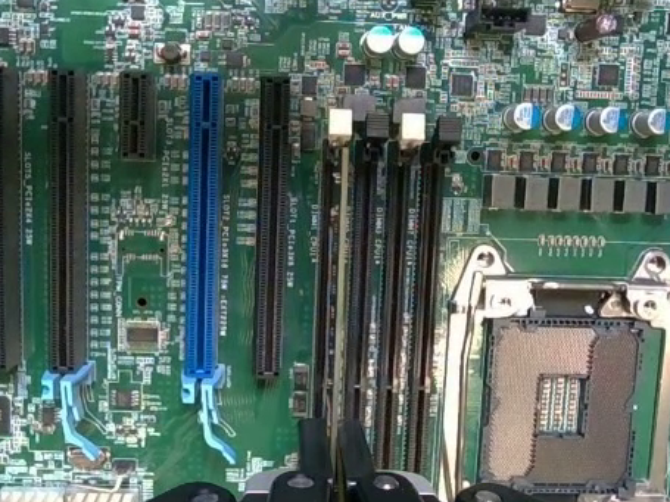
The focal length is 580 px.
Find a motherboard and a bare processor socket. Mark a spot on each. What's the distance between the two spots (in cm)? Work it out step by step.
Motherboard: at (158, 227), depth ≈ 18.2 cm
Bare processor socket: at (570, 402), depth ≈ 19.0 cm
Gap in the image plane ≈ 14.6 cm
Depth gap = 19.0 - 18.2 = 0.8 cm
Total distance = √(gap in the image plane² + depth gap²) = √(14.6² + 0.8²) = 14.6 cm
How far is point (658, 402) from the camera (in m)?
0.192
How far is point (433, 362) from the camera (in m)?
0.188
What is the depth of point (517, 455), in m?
0.191
